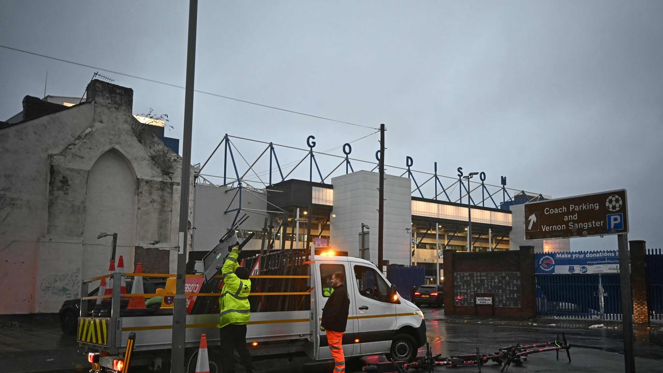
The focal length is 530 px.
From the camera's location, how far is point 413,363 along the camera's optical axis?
10.4 metres

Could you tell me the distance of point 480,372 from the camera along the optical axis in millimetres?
9977

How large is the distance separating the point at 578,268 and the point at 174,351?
20677mm

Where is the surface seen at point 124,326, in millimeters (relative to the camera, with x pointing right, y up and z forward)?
(-3085, -2076, 7871)

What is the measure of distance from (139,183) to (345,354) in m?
15.4

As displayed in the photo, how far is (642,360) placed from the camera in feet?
38.7

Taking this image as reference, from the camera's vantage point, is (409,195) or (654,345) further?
(409,195)

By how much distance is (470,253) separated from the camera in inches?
1067

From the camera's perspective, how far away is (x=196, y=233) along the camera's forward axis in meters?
44.9

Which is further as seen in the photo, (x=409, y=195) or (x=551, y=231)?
(x=409, y=195)

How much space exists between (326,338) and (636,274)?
55.9 feet

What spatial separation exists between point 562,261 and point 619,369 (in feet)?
46.5

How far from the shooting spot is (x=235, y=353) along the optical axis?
10266 millimetres

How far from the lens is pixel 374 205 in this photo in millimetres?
51781

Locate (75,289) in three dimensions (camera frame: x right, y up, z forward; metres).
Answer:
(-9.76, -3.95, 20.22)

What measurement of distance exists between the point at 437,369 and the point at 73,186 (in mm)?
16351

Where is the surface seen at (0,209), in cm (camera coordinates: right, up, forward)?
(-1204, -82, 1927)

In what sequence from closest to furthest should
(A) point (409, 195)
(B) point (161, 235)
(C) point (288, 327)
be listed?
(C) point (288, 327) → (B) point (161, 235) → (A) point (409, 195)

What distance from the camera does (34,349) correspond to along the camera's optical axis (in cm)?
1298

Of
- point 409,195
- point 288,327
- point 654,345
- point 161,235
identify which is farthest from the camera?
point 409,195

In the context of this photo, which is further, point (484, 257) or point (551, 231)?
point (484, 257)

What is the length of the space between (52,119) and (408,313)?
1668 centimetres

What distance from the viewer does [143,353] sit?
26.9ft
